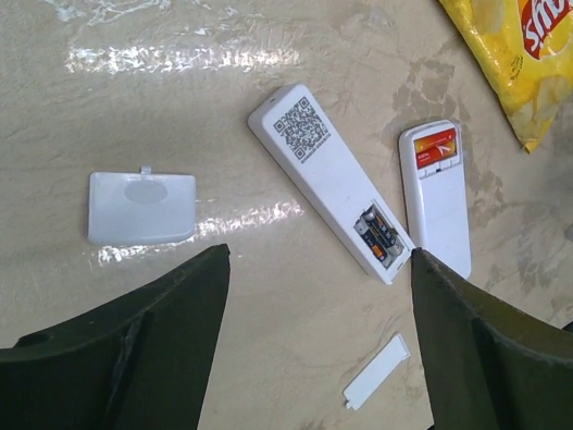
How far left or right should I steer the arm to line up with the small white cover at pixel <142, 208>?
Roughly 9.0 centimeters left.
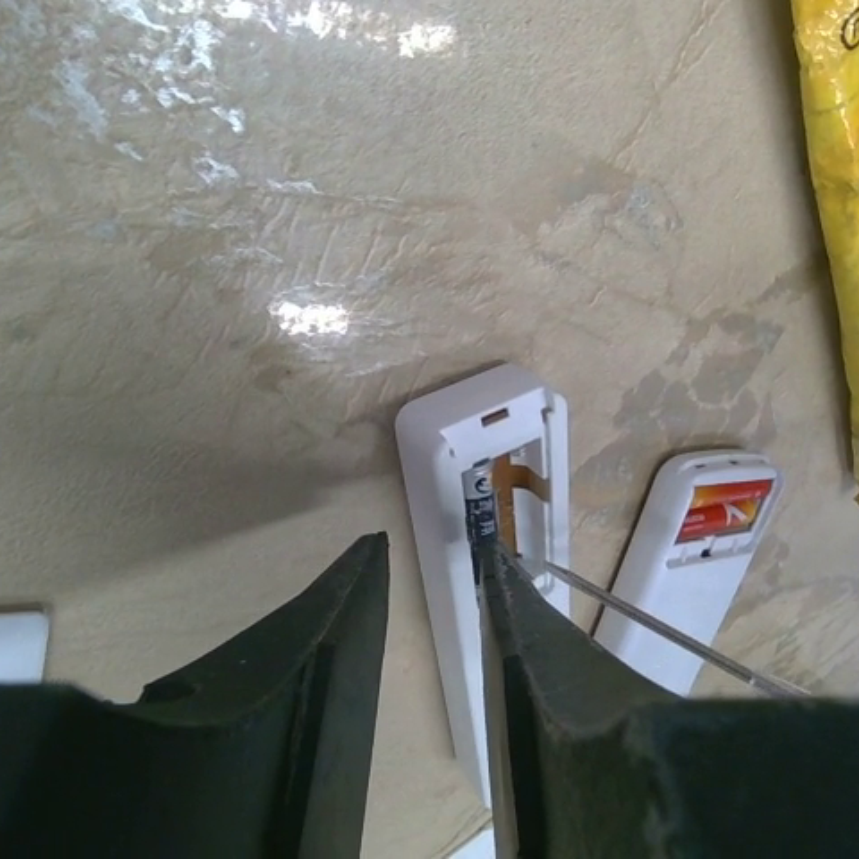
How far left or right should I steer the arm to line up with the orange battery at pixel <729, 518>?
Roughly 9.5 centimeters right.
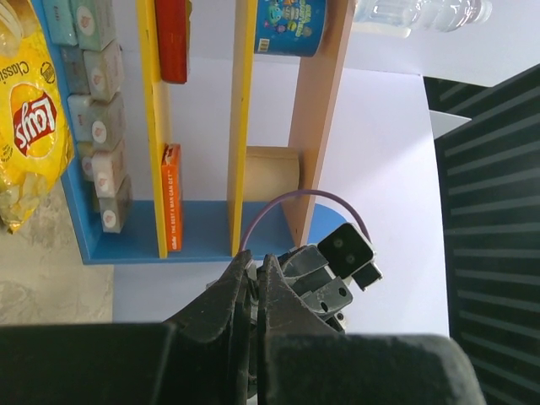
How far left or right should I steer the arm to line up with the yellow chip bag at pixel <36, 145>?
Roughly 26.4 centimeters left.
